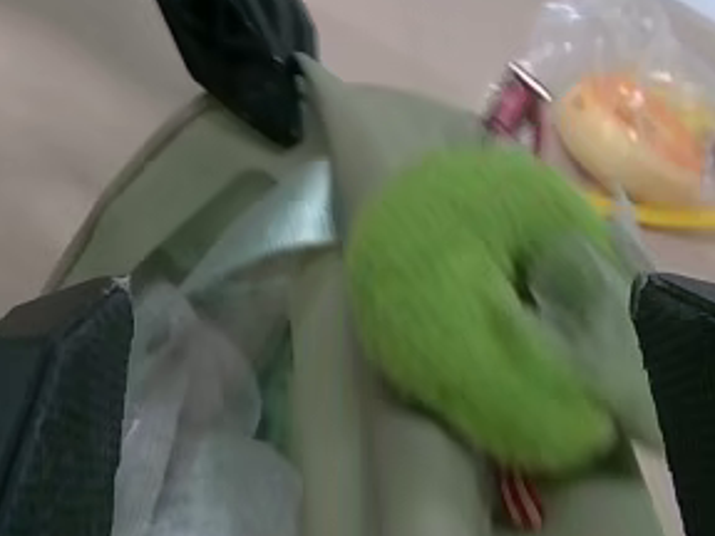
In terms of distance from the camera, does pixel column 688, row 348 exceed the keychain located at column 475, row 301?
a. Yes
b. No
b.
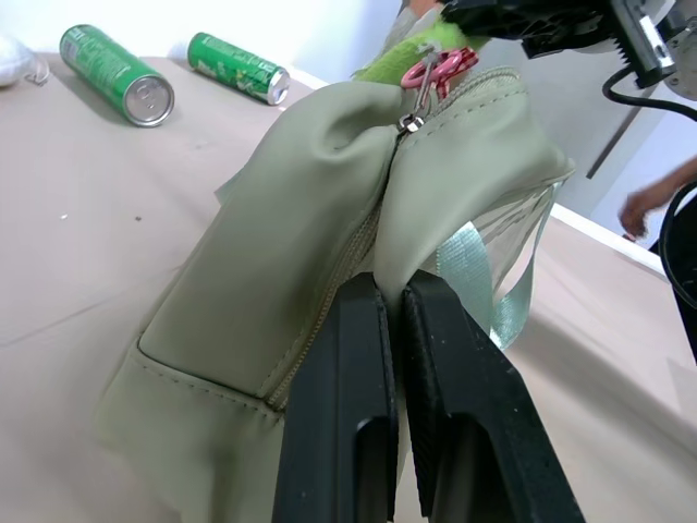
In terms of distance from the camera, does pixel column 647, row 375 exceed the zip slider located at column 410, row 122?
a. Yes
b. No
a.
